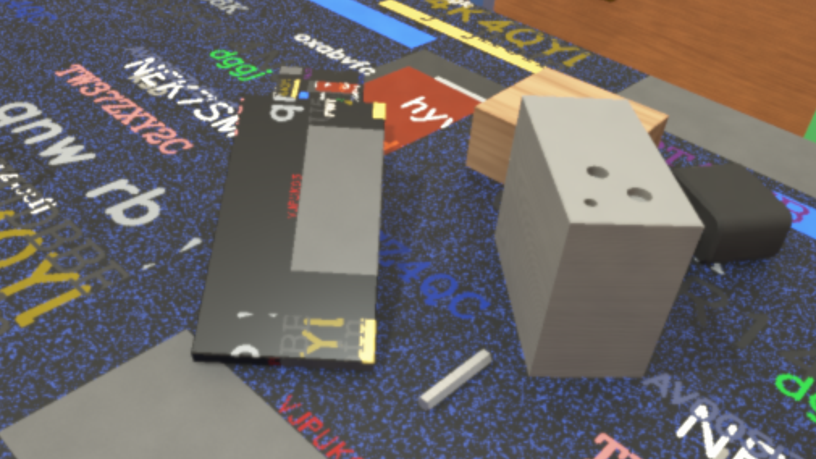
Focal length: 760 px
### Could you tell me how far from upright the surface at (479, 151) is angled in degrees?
0°.

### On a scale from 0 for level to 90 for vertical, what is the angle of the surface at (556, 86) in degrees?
0°.

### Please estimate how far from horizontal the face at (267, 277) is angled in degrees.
17°.

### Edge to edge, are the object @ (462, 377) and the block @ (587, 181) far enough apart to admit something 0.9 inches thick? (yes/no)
No.

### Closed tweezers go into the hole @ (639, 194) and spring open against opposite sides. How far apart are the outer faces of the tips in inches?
0.3 inches.

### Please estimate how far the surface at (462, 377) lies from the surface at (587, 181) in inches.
3.0 inches.

